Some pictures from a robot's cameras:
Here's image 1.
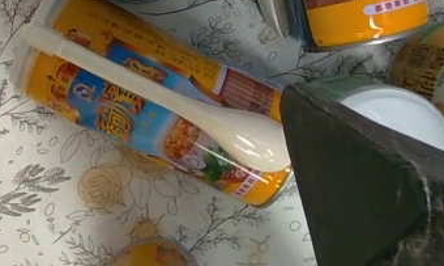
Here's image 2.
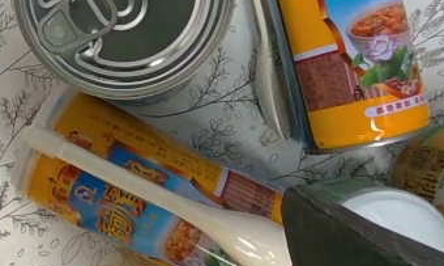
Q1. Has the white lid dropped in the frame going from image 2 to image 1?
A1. no

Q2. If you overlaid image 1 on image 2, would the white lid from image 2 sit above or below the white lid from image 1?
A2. below

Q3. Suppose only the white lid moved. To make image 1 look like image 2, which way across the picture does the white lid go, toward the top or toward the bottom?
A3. toward the bottom

